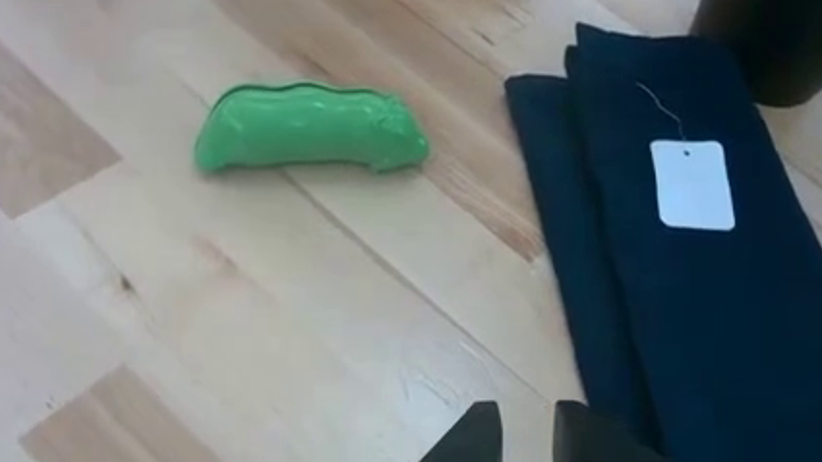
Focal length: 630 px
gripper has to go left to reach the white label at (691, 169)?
no
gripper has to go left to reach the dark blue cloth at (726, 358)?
no
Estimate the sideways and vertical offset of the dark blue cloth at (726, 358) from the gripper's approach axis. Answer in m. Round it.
0.09 metres right and 0.05 metres down
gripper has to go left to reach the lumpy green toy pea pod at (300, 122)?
yes
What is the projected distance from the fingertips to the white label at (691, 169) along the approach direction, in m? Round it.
0.21 metres
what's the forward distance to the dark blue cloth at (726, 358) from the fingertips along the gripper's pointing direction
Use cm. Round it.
13 centimetres
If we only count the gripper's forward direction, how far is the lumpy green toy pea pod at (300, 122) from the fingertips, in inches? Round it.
6 inches
